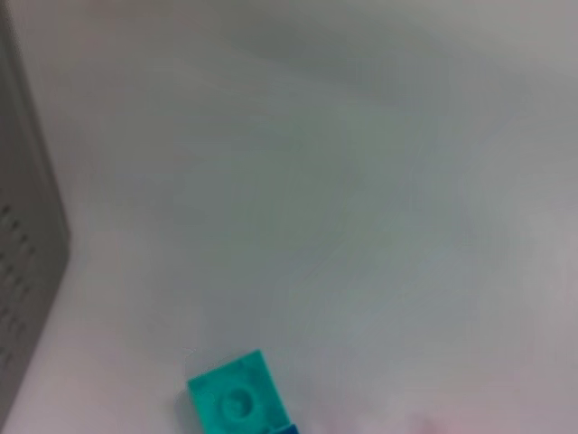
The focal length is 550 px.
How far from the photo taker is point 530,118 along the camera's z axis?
12.39 inches

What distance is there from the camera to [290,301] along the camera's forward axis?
0.247 metres

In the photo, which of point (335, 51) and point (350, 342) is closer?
point (350, 342)

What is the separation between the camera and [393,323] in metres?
0.251

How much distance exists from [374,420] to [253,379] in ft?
0.182

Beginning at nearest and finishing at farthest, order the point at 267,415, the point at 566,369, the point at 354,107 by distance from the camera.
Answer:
the point at 267,415
the point at 566,369
the point at 354,107

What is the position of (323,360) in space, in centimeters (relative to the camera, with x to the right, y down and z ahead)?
(1.7, 6.0, 23.9)

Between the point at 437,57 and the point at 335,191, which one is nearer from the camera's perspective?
the point at 335,191

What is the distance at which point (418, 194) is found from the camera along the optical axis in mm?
281

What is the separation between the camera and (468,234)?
277 millimetres

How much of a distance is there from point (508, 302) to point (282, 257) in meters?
0.111

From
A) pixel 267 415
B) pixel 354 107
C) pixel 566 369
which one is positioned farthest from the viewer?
pixel 354 107

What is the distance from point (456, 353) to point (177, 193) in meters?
0.147

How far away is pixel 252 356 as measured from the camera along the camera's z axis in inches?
8.84

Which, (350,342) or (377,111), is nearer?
(350,342)

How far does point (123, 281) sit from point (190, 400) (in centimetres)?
5.8

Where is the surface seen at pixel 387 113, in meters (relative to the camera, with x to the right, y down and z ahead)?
(0.056, -0.058, 0.298)

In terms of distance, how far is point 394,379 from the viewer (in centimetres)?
24.1

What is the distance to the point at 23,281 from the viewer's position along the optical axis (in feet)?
0.578

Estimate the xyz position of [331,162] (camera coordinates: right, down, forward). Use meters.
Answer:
(0.025, -0.030, 0.280)

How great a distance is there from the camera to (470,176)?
0.291 meters

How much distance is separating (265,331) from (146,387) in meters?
0.054

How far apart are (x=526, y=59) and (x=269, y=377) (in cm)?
24.7
